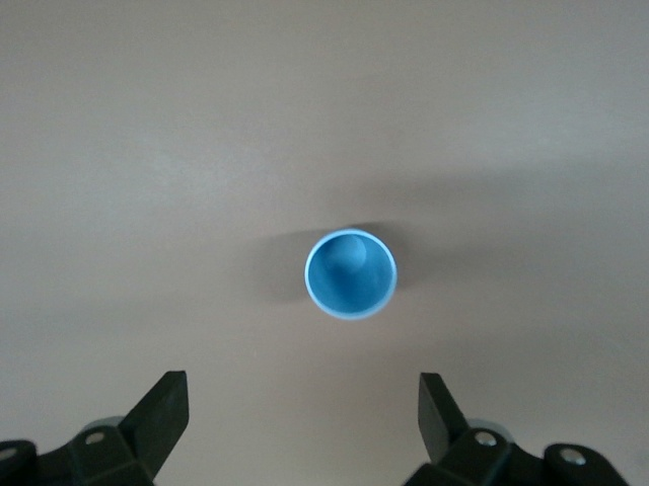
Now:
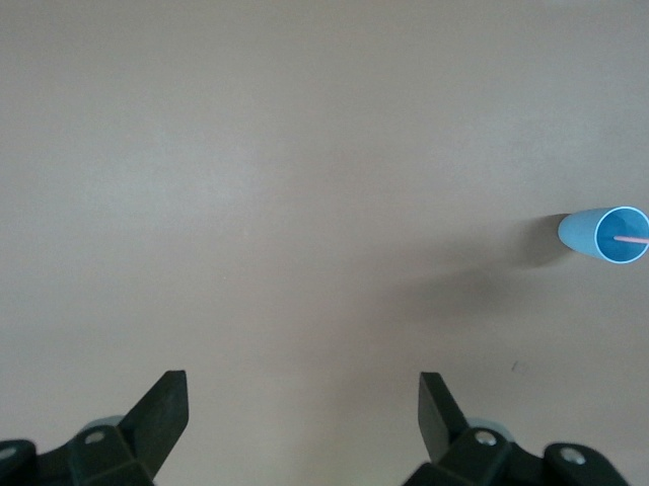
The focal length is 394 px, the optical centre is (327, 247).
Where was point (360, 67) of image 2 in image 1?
[448, 56]
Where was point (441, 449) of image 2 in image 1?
on the gripper
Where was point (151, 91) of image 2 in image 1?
[146, 96]
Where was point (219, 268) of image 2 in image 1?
[249, 342]
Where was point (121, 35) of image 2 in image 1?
[98, 14]
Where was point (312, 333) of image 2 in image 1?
[376, 423]
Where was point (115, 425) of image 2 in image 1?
on the gripper
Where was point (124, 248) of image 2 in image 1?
[117, 317]
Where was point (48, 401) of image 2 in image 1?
out of view
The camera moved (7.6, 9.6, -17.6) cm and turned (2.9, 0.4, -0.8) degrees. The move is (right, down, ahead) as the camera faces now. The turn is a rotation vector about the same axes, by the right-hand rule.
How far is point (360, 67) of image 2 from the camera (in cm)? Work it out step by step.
In image 1: (448, 56)
Lens distortion: small
With the camera's turn undone = (448, 56) rotated by (-2.9, -0.4, 0.8) degrees = (445, 82)
Parallax in x = 445 - 360 = 85 px
Pixels from centre = 445 - 327 = 118 px
Depth = (focal length * move right - pixels from centre * move ahead) / parallax = (394 * 7.6 - 118 * (-17.6)) / 85 = (2994.4 - (-2076.8)) / 85 = 5071.2 / 85 = 59.7 cm
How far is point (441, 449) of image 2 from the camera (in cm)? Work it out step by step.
In image 1: it moves with the camera, so can't triangulate
Estimated depth: about 11.9 cm
